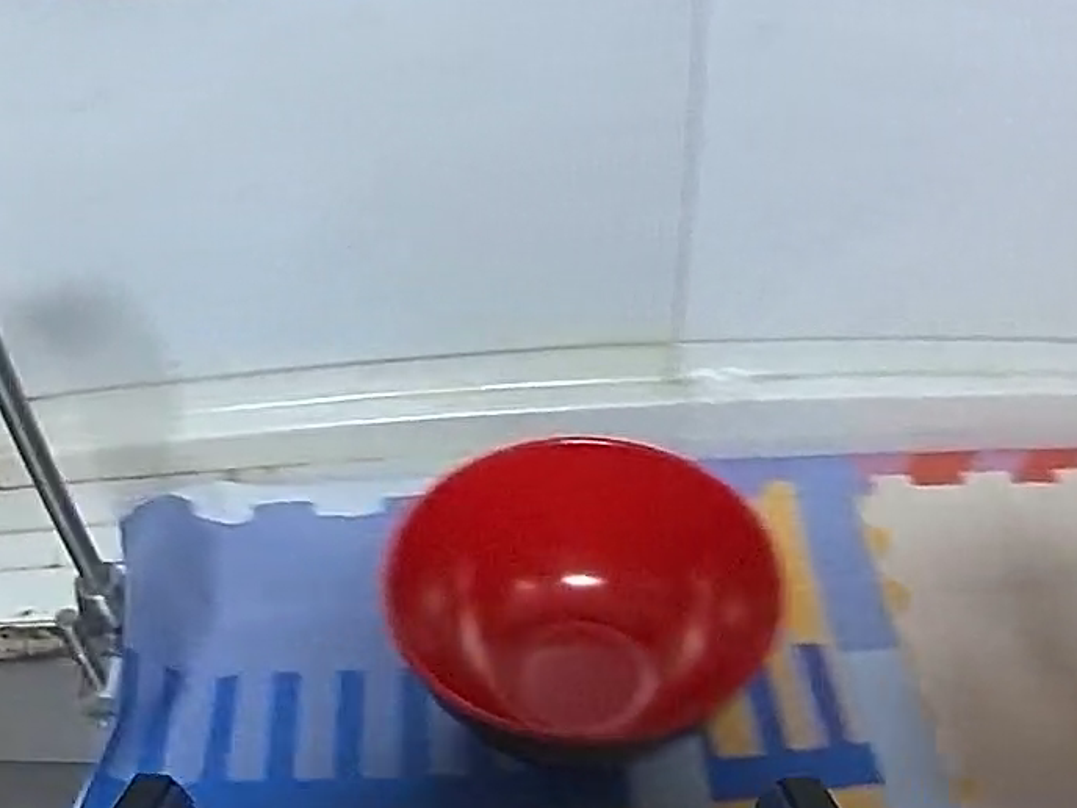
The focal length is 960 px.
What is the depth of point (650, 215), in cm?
33.2
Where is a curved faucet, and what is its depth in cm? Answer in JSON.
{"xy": [90, 631], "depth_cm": 32.2}
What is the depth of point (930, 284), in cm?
35.5
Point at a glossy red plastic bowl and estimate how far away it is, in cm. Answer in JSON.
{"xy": [584, 595], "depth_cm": 33.6}
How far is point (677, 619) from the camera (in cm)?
32.3
